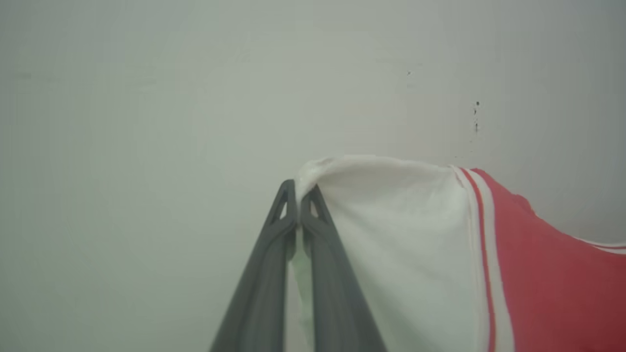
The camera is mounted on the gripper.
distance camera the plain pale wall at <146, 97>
It's 0.337 metres away.

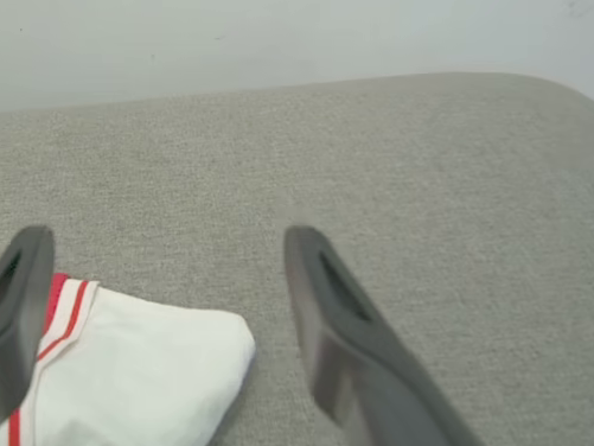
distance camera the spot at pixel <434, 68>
It's 0.667 metres away.

